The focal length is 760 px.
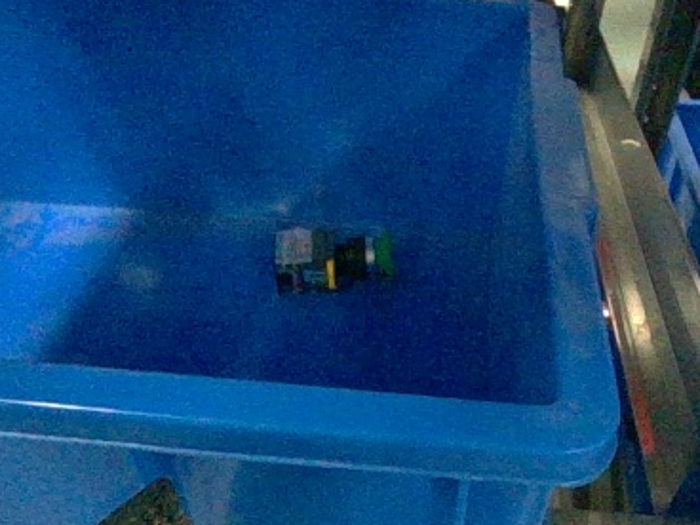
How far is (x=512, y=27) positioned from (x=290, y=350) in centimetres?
23.7

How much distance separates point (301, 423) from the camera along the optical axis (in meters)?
0.20

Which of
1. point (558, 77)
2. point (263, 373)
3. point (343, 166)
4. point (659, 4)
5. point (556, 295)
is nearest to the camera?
point (556, 295)

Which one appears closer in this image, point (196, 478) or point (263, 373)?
point (196, 478)

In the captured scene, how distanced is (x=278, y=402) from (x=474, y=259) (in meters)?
0.34

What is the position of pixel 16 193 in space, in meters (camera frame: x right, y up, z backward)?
(-0.247, 0.050, -0.605)

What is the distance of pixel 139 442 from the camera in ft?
0.67

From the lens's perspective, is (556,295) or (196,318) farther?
(196,318)

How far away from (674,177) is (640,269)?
21.26 inches

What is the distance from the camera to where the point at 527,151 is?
0.36 meters

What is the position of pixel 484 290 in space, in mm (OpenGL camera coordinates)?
(90, -18, -503)

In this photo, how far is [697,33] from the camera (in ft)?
2.70

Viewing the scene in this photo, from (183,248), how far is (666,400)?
0.34 metres

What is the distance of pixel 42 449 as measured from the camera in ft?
0.75

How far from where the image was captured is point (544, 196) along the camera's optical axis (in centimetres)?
28.6

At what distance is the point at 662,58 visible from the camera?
2.939ft

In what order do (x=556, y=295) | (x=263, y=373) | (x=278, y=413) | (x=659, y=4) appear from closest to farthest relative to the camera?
(x=278, y=413) < (x=556, y=295) < (x=263, y=373) < (x=659, y=4)

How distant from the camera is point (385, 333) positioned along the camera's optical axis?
0.47m

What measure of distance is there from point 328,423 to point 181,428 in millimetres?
38

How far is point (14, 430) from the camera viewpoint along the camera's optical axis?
0.684 feet

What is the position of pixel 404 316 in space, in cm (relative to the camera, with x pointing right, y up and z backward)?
(3.5, -3.5, -48.6)

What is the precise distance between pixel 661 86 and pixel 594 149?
0.710ft
